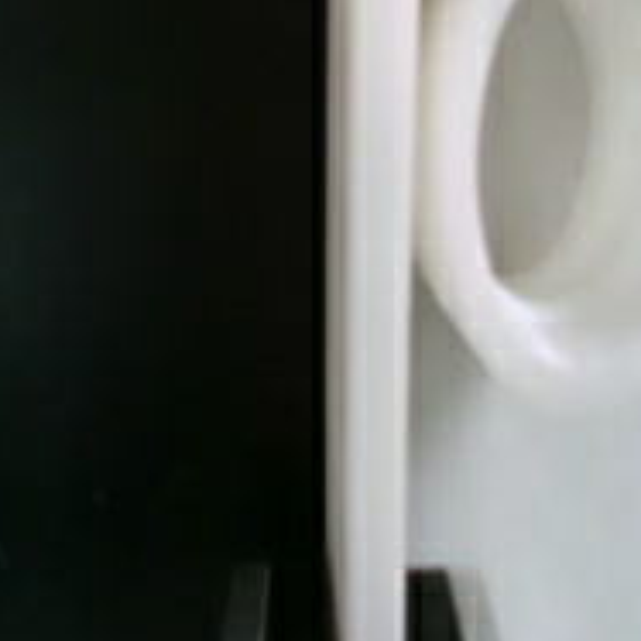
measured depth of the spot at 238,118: 8 cm
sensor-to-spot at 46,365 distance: 8 cm
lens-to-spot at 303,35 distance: 8 cm
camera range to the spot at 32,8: 8 cm
